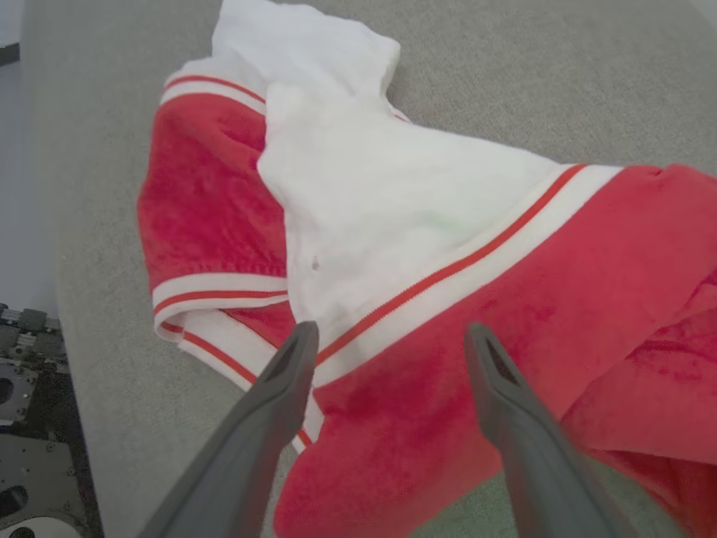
Query: The surface at (199, 240) and the garment at (432, 225): which of them is farther from the lens?
1) the surface at (199, 240)
2) the garment at (432, 225)
Result: 1)
Query: The surface at (613, 212) and the surface at (161, 237): which of them is farther from the lens?
1) the surface at (161, 237)
2) the surface at (613, 212)
Result: 1)
Query: The surface at (336, 335) and the surface at (236, 268): which of them is farther from the lens?
1) the surface at (236, 268)
2) the surface at (336, 335)
Result: 1)
Query: The surface at (43, 466) and the surface at (588, 146): which of them is farther from the lens?
1) the surface at (588, 146)
2) the surface at (43, 466)
Result: 2)
Query: Straight-line distance, the garment at (432, 225) to the surface at (336, 335)?
1) 9 cm
2) 5 cm
3) 3 cm
4) 2 cm
Result: 2)
